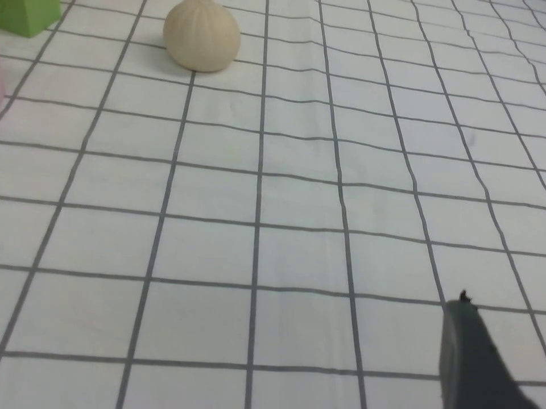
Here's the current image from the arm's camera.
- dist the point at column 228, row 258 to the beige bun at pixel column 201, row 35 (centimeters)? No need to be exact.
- 16 centimeters
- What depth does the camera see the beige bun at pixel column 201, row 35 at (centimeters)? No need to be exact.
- 34 centimeters
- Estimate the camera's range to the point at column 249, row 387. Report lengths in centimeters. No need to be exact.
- 21 centimeters
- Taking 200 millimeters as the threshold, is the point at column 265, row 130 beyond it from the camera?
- Yes
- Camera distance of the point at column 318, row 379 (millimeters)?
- 217 millimeters
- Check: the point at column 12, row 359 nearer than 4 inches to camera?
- No
